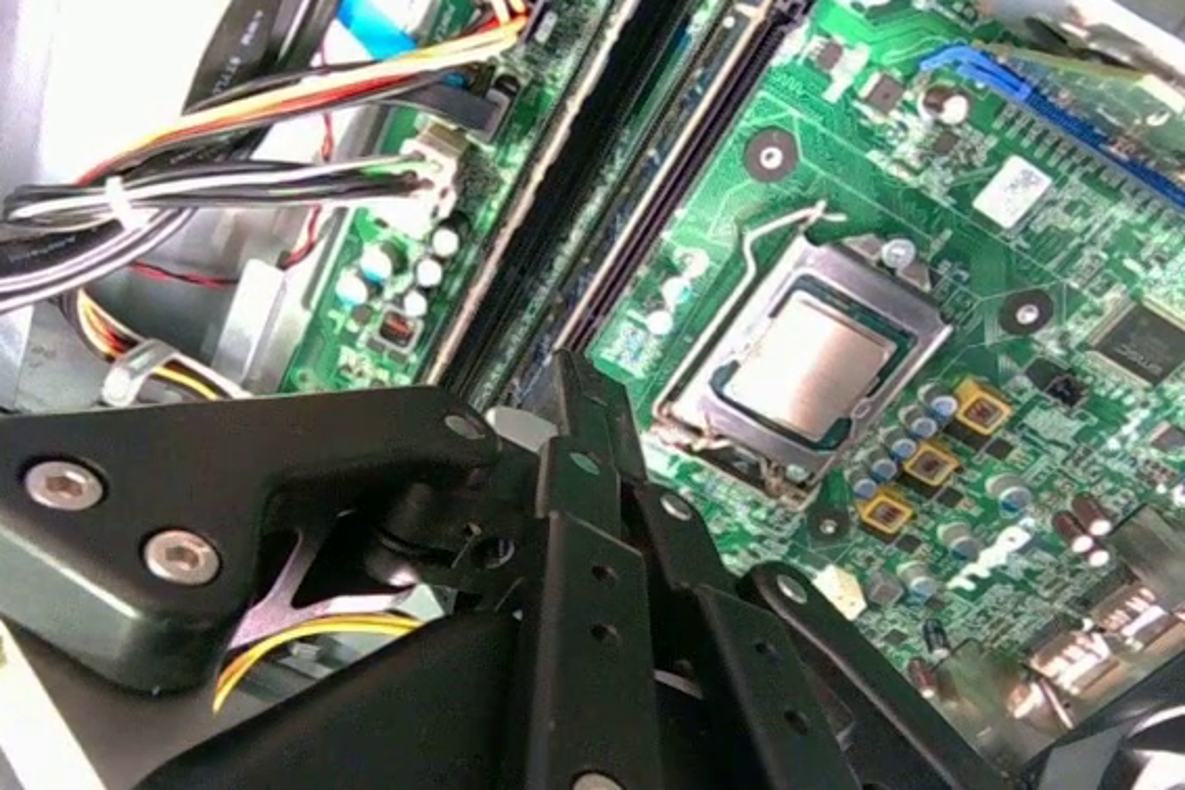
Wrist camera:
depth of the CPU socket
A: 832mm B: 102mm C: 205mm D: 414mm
C
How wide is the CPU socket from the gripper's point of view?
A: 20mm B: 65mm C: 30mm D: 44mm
B
